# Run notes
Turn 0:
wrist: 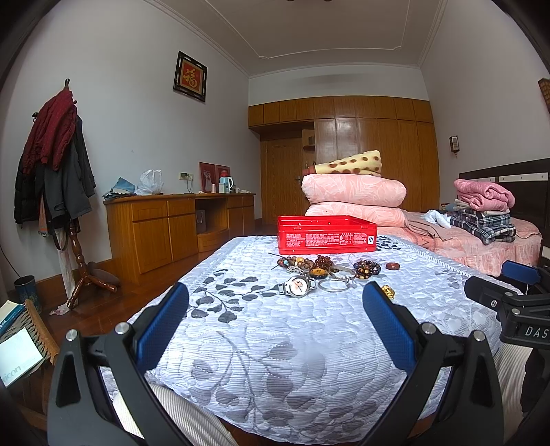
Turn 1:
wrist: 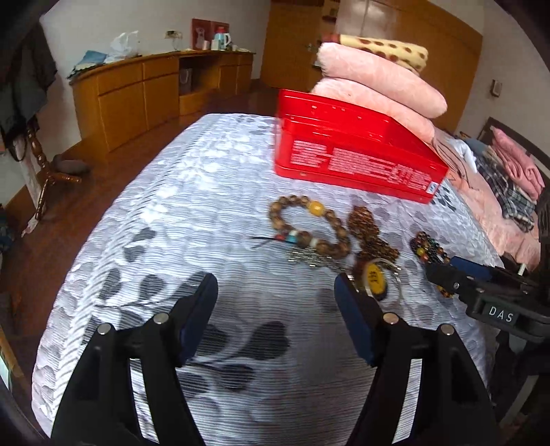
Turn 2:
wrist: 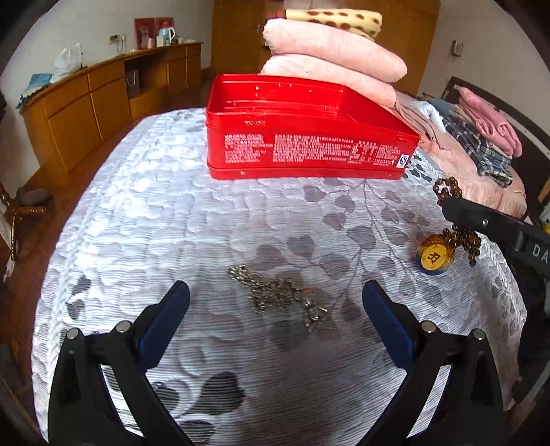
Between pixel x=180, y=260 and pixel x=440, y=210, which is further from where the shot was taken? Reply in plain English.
It's pixel x=440, y=210.

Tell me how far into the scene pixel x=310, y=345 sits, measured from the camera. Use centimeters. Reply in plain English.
I'd say 11.0 cm.

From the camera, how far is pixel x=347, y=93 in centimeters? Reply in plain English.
Estimated at 33.5 cm.

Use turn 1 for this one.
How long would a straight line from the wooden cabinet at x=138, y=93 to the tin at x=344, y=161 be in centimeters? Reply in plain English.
About 154.9 cm apart.

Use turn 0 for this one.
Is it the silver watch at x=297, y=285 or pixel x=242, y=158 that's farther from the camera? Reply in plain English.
It's pixel x=242, y=158.

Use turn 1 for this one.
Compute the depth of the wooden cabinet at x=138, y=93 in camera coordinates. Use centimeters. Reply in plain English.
Estimated at 100.8 cm.

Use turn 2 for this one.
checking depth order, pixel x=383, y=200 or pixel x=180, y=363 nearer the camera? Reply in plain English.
Pixel x=180, y=363 is nearer.

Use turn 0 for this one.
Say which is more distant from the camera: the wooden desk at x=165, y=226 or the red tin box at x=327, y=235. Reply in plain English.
It would be the wooden desk.

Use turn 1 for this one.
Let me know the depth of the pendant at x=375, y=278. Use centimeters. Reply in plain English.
I'd say 15.0 cm.

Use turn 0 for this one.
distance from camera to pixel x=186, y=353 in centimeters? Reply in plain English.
I'd estimate 16.0 cm.

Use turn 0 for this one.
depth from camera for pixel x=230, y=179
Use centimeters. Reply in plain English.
Maybe 271.4 cm.

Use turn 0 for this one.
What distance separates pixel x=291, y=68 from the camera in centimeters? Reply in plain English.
352.2 cm, roughly.

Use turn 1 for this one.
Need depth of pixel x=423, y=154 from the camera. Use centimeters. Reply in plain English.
I'd say 27.9 cm.

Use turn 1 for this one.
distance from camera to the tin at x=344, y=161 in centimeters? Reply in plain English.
Looks like 22.2 cm.

